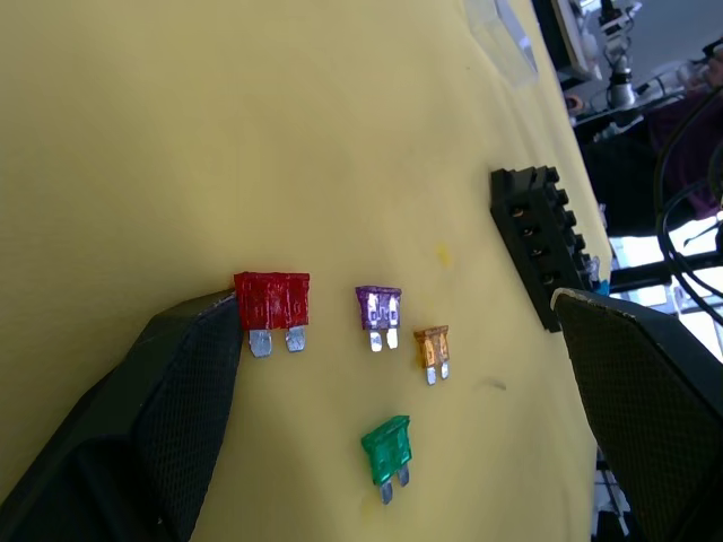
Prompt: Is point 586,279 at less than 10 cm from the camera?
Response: No

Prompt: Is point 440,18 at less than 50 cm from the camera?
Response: Yes

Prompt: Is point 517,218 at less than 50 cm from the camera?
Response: Yes

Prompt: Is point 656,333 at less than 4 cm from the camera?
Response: No

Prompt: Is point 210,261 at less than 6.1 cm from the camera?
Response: No

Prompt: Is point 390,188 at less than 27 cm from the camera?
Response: Yes

